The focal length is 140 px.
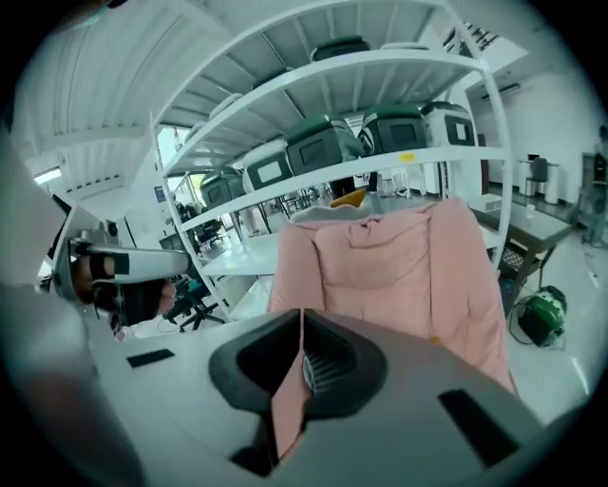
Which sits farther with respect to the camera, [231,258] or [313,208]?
[313,208]

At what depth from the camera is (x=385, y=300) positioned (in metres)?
0.398

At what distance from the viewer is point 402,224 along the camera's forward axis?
0.382 metres

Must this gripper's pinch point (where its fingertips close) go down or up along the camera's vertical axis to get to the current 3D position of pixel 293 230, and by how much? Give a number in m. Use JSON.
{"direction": "up", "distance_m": 0.093}

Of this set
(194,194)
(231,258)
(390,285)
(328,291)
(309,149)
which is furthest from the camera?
(194,194)

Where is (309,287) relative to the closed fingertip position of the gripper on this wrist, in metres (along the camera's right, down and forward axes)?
(0.024, 0.095, 0.345)

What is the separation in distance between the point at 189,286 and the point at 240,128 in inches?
58.12

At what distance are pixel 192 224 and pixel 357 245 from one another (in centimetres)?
96.6

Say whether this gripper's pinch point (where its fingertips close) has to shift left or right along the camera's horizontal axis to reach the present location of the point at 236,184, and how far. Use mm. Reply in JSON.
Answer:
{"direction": "left", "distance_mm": 406}

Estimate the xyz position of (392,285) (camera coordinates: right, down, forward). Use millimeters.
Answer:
(274, 136, 392)

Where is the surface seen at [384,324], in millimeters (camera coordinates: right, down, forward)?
(251, 259, 378)

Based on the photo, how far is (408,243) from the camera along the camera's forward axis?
0.373 meters

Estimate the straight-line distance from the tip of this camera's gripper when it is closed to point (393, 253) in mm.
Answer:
390

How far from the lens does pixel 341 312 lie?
17.43 inches

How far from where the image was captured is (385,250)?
392mm

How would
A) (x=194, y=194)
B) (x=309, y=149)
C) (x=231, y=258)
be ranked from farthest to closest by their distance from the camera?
(x=194, y=194), (x=231, y=258), (x=309, y=149)

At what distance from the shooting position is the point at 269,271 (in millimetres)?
736

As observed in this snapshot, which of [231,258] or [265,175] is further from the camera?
[231,258]

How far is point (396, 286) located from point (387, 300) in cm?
5.1

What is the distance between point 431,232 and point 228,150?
4.307 ft

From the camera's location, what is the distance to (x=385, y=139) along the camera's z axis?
0.468 meters

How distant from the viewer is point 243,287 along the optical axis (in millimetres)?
1481

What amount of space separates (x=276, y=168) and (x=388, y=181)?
13.685ft

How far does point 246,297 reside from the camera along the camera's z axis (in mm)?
1352

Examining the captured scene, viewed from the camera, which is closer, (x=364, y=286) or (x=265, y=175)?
(x=364, y=286)

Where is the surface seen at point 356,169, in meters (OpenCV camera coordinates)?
(0.189, -0.257, 0.465)
